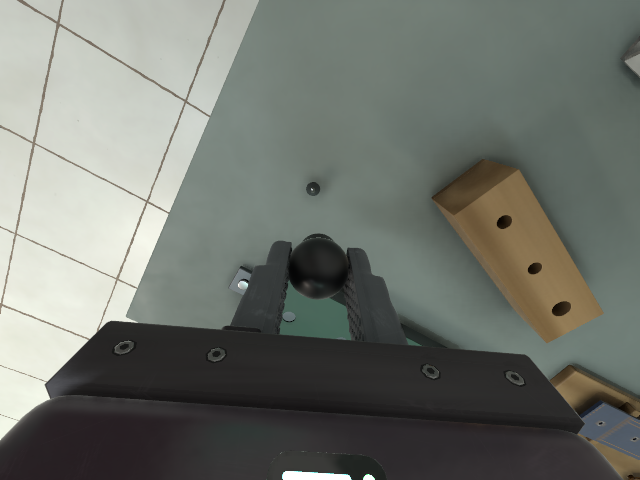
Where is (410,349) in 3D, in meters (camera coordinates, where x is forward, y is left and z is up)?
(0.075, -0.023, -0.028)

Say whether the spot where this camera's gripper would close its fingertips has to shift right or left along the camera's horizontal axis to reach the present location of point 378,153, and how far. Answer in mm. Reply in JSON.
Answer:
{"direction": "right", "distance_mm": 43}

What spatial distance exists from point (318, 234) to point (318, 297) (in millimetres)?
38

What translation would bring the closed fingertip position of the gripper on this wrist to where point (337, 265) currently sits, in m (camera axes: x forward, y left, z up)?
(-0.026, -0.009, -0.001)

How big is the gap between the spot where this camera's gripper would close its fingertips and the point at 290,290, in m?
0.077

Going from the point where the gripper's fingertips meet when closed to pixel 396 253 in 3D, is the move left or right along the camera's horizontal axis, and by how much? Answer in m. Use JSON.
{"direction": "right", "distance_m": 0.065}

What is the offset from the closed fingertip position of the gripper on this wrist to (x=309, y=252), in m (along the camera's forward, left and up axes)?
(-0.026, 0.004, 0.005)

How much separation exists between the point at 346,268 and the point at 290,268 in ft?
0.090

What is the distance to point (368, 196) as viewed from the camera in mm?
220

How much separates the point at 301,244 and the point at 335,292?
0.029 metres

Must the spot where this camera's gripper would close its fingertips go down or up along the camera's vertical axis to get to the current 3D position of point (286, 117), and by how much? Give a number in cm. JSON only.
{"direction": "up", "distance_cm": 9.5}

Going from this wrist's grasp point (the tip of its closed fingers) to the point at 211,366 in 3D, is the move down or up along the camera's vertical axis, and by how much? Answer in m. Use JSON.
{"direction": "down", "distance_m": 0.017}

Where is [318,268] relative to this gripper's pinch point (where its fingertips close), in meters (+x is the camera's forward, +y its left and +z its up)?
(-0.029, 0.000, -0.002)

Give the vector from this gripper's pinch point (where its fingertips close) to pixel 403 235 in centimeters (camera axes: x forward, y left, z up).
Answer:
(7.0, -6.8, 1.5)

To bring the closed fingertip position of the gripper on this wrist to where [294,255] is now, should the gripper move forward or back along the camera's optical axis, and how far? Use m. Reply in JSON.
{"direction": "back", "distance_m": 0.022}

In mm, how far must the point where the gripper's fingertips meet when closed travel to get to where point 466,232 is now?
100

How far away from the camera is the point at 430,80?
18.8 centimetres

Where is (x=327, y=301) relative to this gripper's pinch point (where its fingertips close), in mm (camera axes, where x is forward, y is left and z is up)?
(72, -7, -39)

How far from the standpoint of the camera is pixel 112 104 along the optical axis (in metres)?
0.918

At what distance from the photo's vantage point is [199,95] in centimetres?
90.7
